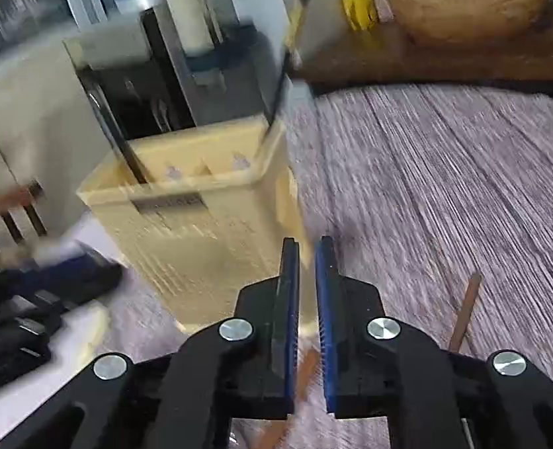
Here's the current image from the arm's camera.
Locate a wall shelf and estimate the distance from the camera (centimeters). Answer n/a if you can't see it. n/a
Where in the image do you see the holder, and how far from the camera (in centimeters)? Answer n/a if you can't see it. [198, 208], 24 cm
